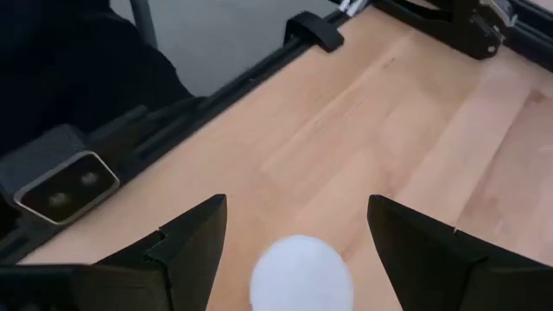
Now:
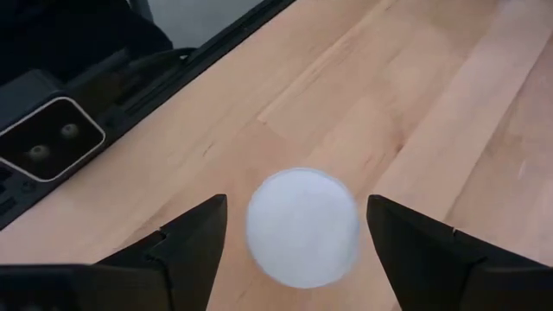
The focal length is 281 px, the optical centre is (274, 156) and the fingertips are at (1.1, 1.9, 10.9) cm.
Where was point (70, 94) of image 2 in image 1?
[94, 149]
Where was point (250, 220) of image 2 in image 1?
[253, 277]
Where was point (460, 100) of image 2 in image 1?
[444, 160]
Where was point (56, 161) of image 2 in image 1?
[71, 205]
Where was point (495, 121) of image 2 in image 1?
[474, 182]
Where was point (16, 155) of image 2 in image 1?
[36, 202]
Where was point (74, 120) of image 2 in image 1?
[94, 169]
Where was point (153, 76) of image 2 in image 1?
[166, 123]
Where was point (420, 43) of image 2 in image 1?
[412, 101]
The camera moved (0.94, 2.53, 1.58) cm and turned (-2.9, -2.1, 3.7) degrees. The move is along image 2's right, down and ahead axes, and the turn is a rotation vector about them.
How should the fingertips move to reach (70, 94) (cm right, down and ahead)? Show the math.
Same point in image 1: (94, 149)
Lens distortion: small
With the camera's turn undone = (94, 149) rotated by (2.9, 2.1, -3.7) degrees = (107, 146)
Disparity in y = 146 - 94 = 52 px
Pixels from centre = 146 - 156 = -10 px
Depth = (focal length × move down - pixels from centre × move ahead) / disparity = (281 × 2.53 - (-10) × 1.58) / 52 = (710.93 - (-15.8)) / 52 = 726.73 / 52 = 14.0 cm
Right of the camera = (x - centre x) × depth / focal length = (70 - 274) × 14.0 / 281 = -10.2 cm
Down from the camera = (y - centre y) × depth / focal length = (94 - 156) × 14.0 / 281 = -3.1 cm
Offset = (right, down, depth) - fingertips = (-10.2, -3.1, 14.0) - (1.1, 1.9, 10.9) = (-11.3, -5.0, 3.1) cm
If I closed now, would that point be between the fingertips? no
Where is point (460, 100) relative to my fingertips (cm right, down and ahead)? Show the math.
Same point in image 1: (444, 160)
Lens distortion: small
With the camera's turn undone = (444, 160) rotated by (2.9, 2.1, -3.7) degrees = (458, 134)
Disparity in y = 134 - 100 = 34 px
Pixels from centre = 134 - 156 = -22 px
Depth = (focal length × move down - pixels from centre × move ahead) / disparity = (281 × 2.53 - (-22) × 1.58) / 34 = (710.93 - (-34.76)) / 34 = 745.69 / 34 = 21.9 cm
Right of the camera ≈ 14.7 cm
Down from the camera ≈ -4.4 cm
Offset = (right, down, depth) - fingertips = (14.7, -4.4, 21.9) - (1.1, 1.9, 10.9) = (13.6, -6.3, 11.0) cm
If I closed now, would that point be between the fingertips? no
